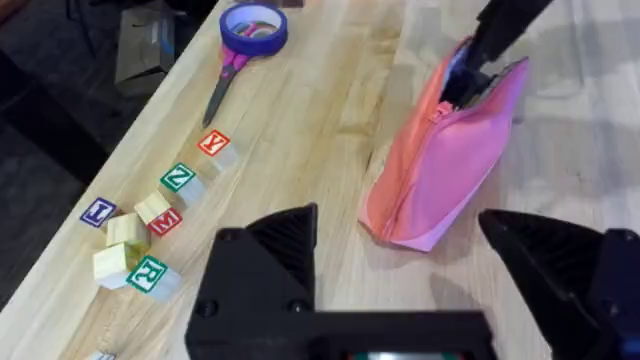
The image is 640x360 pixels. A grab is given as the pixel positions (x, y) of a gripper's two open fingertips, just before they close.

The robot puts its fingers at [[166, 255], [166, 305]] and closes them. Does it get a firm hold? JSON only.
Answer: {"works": true}

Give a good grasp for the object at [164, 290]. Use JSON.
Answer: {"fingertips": [[128, 310], [183, 251]]}

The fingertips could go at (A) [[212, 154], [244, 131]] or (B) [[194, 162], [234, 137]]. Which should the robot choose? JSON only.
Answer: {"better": "B", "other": "finger_hits_object"}

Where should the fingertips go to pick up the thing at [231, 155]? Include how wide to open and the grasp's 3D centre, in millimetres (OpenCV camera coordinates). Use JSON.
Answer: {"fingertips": [[204, 167], [236, 143]], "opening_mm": 47, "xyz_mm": [-114, -33, 428]}

